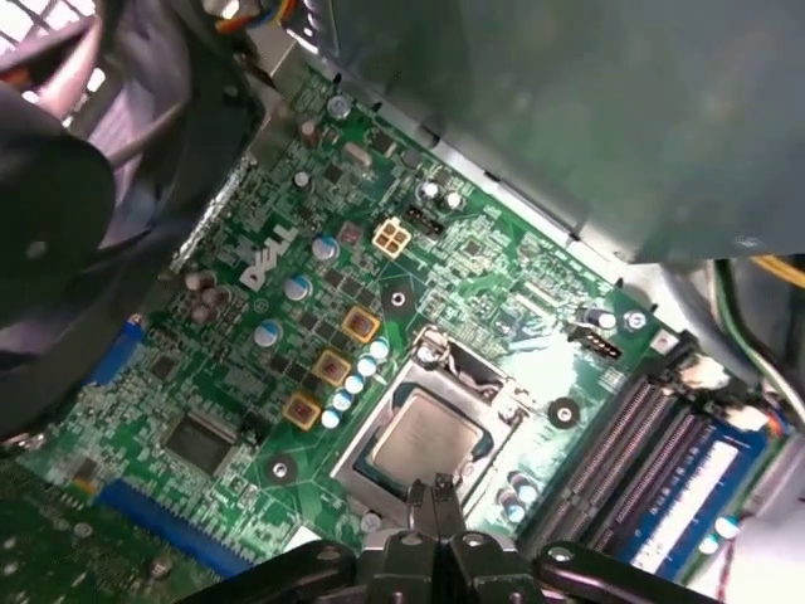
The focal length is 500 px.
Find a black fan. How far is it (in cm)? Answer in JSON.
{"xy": [102, 198], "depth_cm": 8.8}
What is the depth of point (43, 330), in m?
0.112
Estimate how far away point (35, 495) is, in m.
0.151
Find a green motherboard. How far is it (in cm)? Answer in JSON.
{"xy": [354, 244], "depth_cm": 17.5}
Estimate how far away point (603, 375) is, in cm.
18.6
